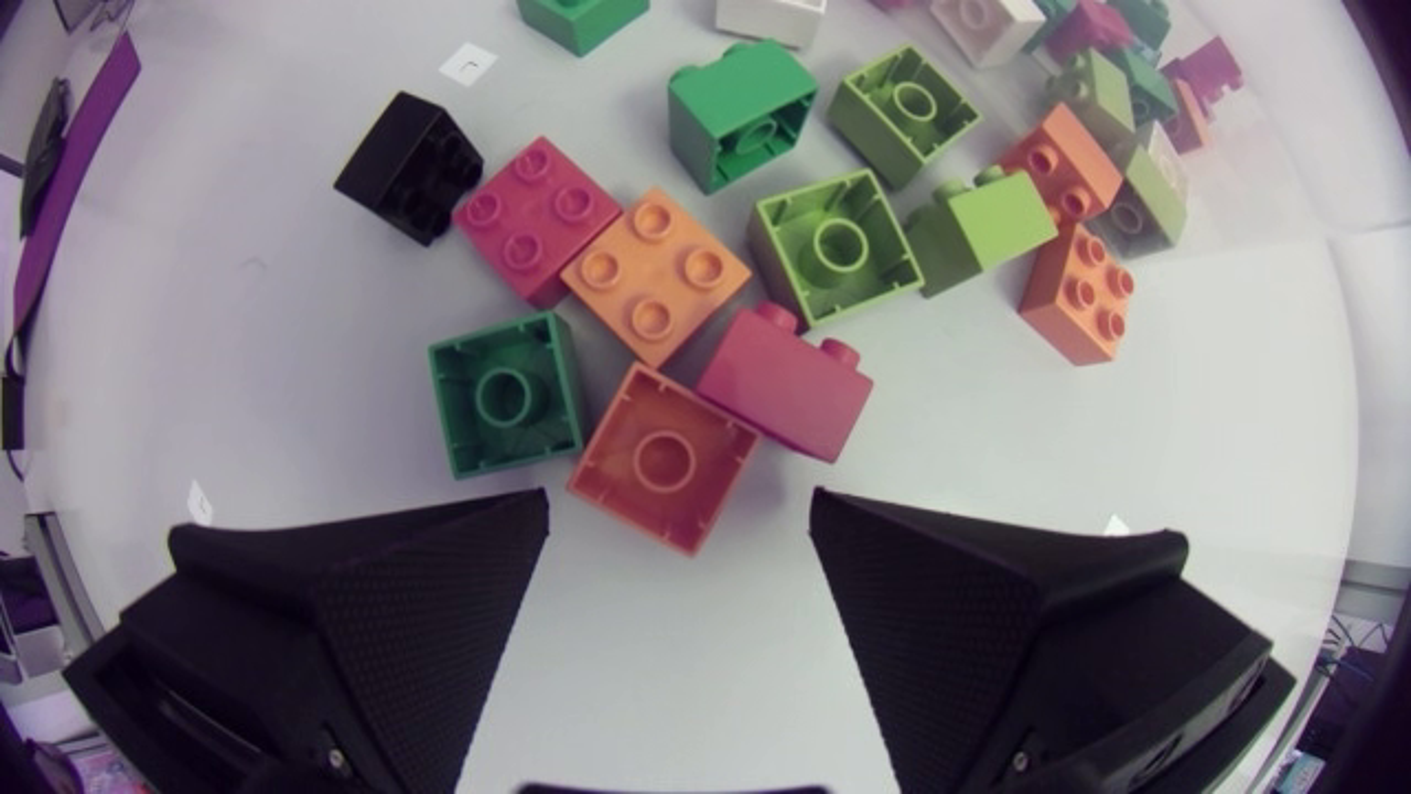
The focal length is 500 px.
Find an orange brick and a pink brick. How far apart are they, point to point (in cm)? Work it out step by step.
Orange brick: at (660, 459), depth ≈ 10.6 cm
Pink brick: at (785, 380), depth ≈ 9.7 cm
Gap across the image ≈ 3.0 cm
Depth gap = 10.6 - 9.7 = 0.9 cm
Straight-line distance = sqrt(gap across the image^2 + depth gap^2) = sqrt(3.0^2 + 0.9^2) = 3.1 cm
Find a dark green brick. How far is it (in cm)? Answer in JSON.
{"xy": [505, 395], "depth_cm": 11.6}
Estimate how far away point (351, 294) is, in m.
0.129
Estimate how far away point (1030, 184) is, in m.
0.101
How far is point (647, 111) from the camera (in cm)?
13.4
